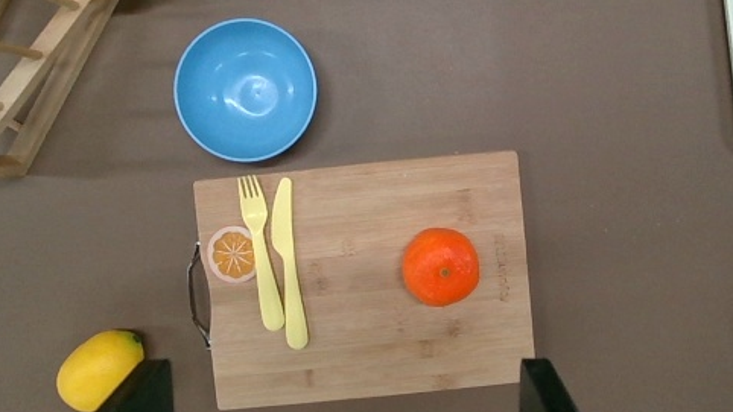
### To pick up the orange at pixel <438, 265>, how wide is it across? Report lengths in m. Round it. Just the number.
0.07

### Tell me the distance from the viewpoint to the orange at pixel <438, 265>. Report lengths in m. Round it. Just the number.
0.54

### Between the orange at pixel <438, 265> and the cutting board at pixel <377, 344>, what's the distance? Report lengths in m. Round it. Just the number.
0.12

